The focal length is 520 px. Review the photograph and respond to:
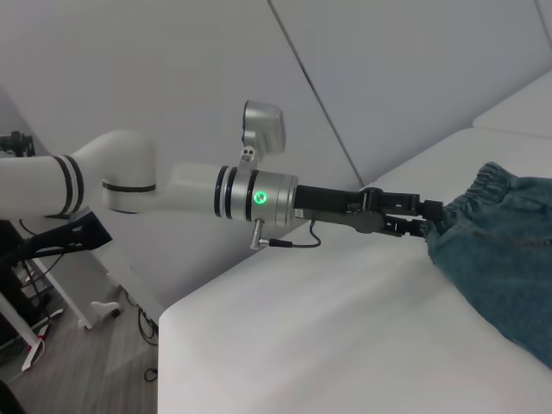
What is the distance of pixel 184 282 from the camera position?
0.850 metres

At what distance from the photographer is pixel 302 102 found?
31.12 inches

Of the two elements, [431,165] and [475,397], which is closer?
[475,397]

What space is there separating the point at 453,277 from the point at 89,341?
2.676 meters

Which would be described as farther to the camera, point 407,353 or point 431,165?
point 431,165

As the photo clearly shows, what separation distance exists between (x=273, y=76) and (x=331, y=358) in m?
0.425

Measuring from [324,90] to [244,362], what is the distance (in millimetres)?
420

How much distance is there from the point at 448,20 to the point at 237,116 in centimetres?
35.2

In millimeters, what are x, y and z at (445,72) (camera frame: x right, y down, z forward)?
(259, -215, 833)

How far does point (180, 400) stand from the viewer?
595 millimetres

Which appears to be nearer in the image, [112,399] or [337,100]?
[337,100]

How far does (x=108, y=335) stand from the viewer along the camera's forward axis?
108.36 inches

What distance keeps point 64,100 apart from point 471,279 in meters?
0.558

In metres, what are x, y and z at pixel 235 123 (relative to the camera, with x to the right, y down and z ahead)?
(-0.068, -0.126, 0.777)

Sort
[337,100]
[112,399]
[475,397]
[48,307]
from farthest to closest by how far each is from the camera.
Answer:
[48,307], [112,399], [337,100], [475,397]

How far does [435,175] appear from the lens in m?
0.774

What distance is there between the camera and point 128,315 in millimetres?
2863

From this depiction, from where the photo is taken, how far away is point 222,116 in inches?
30.25

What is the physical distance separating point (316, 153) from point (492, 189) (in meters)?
0.291

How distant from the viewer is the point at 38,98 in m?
0.699

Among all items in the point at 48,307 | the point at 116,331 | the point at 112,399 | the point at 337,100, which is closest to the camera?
the point at 337,100

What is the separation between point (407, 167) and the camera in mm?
849

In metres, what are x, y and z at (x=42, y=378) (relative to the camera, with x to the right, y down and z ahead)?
(-1.228, 0.873, 2.712)
